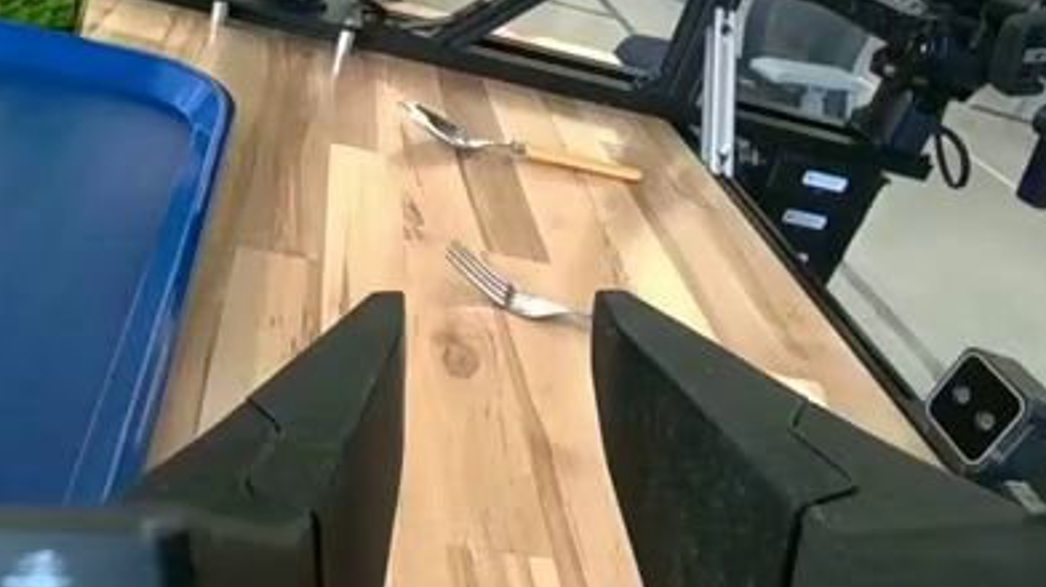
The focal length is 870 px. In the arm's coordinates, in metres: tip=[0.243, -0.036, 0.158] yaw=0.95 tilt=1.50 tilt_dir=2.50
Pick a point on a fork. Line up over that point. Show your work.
Fork: pixel (521, 305)
Where the gripper would land: below the image
Offset right in the image ≈ 0.081 m
Offset up in the image ≈ 0.295 m
Image right, in the arm's axes = (cos(yaw), sin(yaw)) = (cos(0.95), sin(0.95)) = (0.582, 0.813)
Image up, in the arm's axes = (-sin(yaw), cos(yaw)) = (-0.813, 0.582)
Move = offset right · image right + offset up · image up = 0.081 · (0.582, 0.813) + 0.295 · (-0.813, 0.582) = (-0.193, 0.238) m
New position = tip + move = (0.243, -0.036) + (-0.193, 0.238) = (0.050, 0.202) m
Distance to move = √((-0.193)² + 0.238²) = 0.306 m
Already lined up (within 0.02 m)? 0.306 ≥ 0.02, so no
